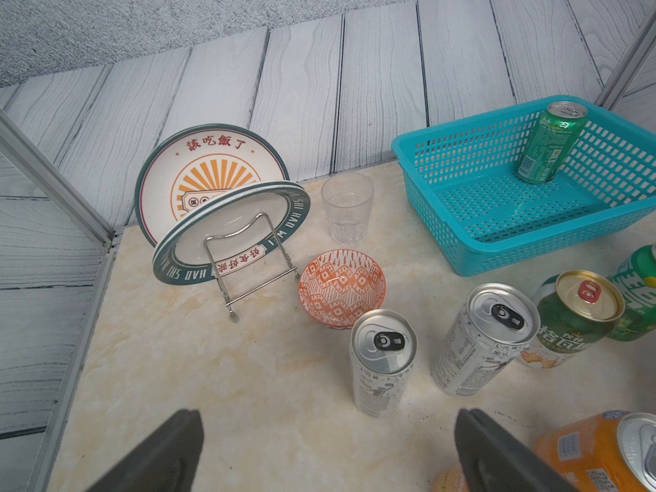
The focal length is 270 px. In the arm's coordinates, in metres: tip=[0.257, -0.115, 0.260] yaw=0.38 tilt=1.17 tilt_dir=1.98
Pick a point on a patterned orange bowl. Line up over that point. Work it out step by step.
Patterned orange bowl: pixel (341, 281)
Going straight down, the gripper lands at: (339, 476)
Gap right in the image ≈ 0.015 m
Gap up in the image ≈ 0.216 m
Image right, in the arm's axes = (cos(yaw), sin(yaw)) = (cos(0.38), sin(0.38)) = (0.929, 0.371)
Image up, in the arm's axes = (-sin(yaw), cos(yaw)) = (-0.371, 0.929)
Move = gap right × image right + gap up × image up = 0.015 × (0.929, 0.371) + 0.216 × (-0.371, 0.929) = (-0.066, 0.206) m
New position = tip + move = (0.257, -0.115) + (-0.066, 0.206) = (0.191, 0.091) m
Distance to move = √((-0.066)² + 0.206²) = 0.216 m
Lined up before moving (within 0.02 m)? 0.216 ≥ 0.02, so no
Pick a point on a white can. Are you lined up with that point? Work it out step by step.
White can: pixel (495, 329)
Going straight down, the gripper lands at: (339, 476)
Gap right in the image ≈ 0.132 m
Gap up in the image ≈ 0.079 m
Image right, in the arm's axes = (cos(yaw), sin(yaw)) = (cos(0.38), sin(0.38)) = (0.929, 0.371)
Image up, in the arm's axes = (-sin(yaw), cos(yaw)) = (-0.371, 0.929)
Move = gap right × image right + gap up × image up = 0.132 × (0.929, 0.371) + 0.079 × (-0.371, 0.929) = (0.093, 0.122) m
New position = tip + move = (0.257, -0.115) + (0.093, 0.122) = (0.350, 0.007) m
Distance to move = √(0.093² + 0.122²) = 0.153 m
Lined up (within 0.02 m)? 0.153 ≥ 0.02, so no
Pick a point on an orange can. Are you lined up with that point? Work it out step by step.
Orange can: pixel (620, 452)
Going straight down, the gripper lands at: (339, 476)
Gap right in the image ≈ 0.198 m
Gap up in the image ≈ 0.003 m
Image right, in the arm's axes = (cos(yaw), sin(yaw)) = (cos(0.38), sin(0.38)) = (0.929, 0.371)
Image up, in the arm's axes = (-sin(yaw), cos(yaw)) = (-0.371, 0.929)
Move = gap right × image right + gap up × image up = 0.198 × (0.929, 0.371) + 0.003 × (-0.371, 0.929) = (0.183, 0.076) m
New position = tip + move = (0.257, -0.115) + (0.183, 0.076) = (0.440, -0.039) m
Distance to move = √(0.183² + 0.076²) = 0.198 m
Lined up (within 0.02 m)? 0.198 ≥ 0.02, so no
